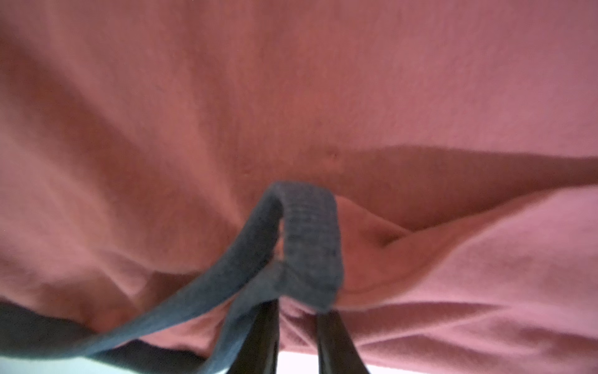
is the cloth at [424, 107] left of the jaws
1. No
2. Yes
1.
